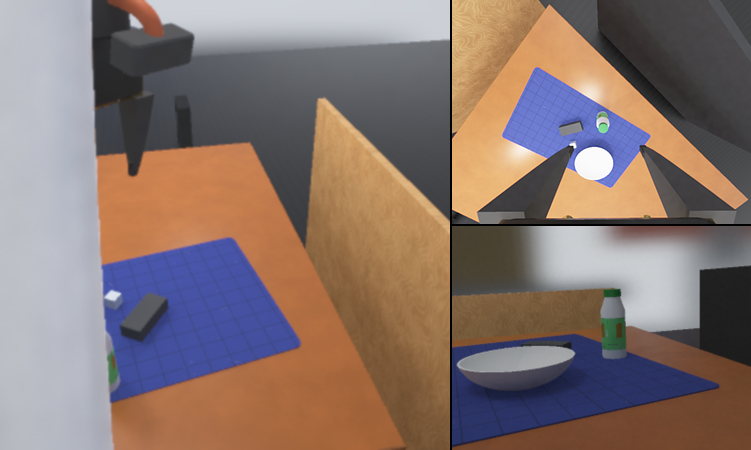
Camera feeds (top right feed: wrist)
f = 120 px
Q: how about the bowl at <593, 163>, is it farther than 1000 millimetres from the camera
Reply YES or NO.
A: NO.
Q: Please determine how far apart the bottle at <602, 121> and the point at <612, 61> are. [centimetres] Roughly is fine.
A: 88
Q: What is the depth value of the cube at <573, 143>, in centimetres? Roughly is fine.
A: 50
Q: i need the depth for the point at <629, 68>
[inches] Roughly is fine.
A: 45
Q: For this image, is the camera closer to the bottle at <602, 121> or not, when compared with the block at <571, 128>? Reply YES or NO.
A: YES.
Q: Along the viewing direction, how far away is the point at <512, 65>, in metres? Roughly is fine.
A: 0.44
